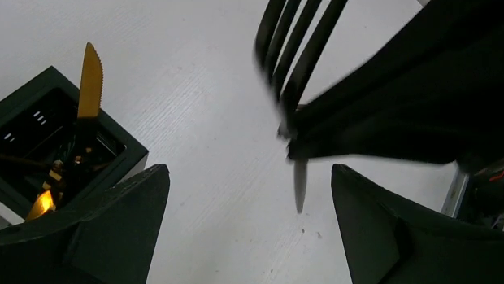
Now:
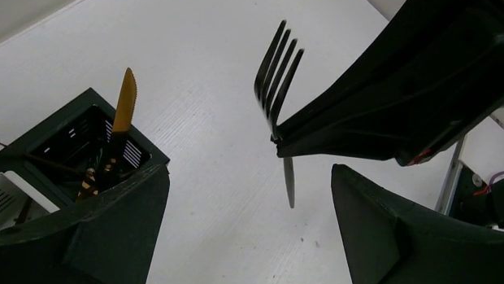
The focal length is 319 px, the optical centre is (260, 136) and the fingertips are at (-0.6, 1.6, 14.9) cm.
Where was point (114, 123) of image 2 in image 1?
[79, 107]
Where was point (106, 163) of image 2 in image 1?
[76, 155]
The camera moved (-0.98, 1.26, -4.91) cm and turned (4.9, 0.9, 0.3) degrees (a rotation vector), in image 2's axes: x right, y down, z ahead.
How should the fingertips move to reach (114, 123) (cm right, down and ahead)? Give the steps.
Match in image 1: (79, 107)
Lens distortion: small
Corrected for the turn = (79, 107) rotated by (-4.9, -0.9, -0.3) degrees = (73, 135)
Shift in x = 73 - 114 = -41 px
Pixels from centre = 73 - 260 = -187 px
Depth = (focal length * move right - pixels from centre * move ahead) / shift = (319 * (-0.98) - (-187) * (-4.91)) / (-41) = (-312.62 - 918.17) / (-41) = -1230.79 / (-41) = 30.0 cm
Right of the camera = (x - centre x) * depth / focal length = (114 - 260) * 30.0 / 319 = -13.7 cm
Down from the camera = (y - centre y) * depth / focal length = (123 - 136) * 30.0 / 319 = -1.2 cm
Offset = (right, down, depth) - fingertips = (-13.7, -1.2, 30.0) - (-0.6, 1.6, 14.9) = (-13.1, -2.8, 15.1) cm
Is that point where the fingertips would close? no
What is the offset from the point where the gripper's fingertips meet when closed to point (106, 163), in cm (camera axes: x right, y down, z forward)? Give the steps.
Match in image 1: (76, 155)
Lens distortion: small
Corrected for the turn = (76, 155) rotated by (-4.9, -0.9, -0.3) degrees = (68, 184)
Shift in x = 68 - 106 = -38 px
Pixels from centre = 68 - 260 = -192 px
Depth = (focal length * move right - pixels from centre * move ahead) / shift = (319 * (-0.98) - (-192) * (-4.91)) / (-38) = (-312.62 - 942.72) / (-38) = -1255.34 / (-38) = 33.0 cm
Right of the camera = (x - centre x) * depth / focal length = (106 - 260) * 33.0 / 319 = -15.9 cm
Down from the camera = (y - centre y) * depth / focal length = (163 - 136) * 33.0 / 319 = 2.8 cm
Offset = (right, down, depth) - fingertips = (-15.9, 2.8, 33.0) - (-0.6, 1.6, 14.9) = (-15.3, 1.2, 18.1) cm
Is that point where the fingertips would close? no
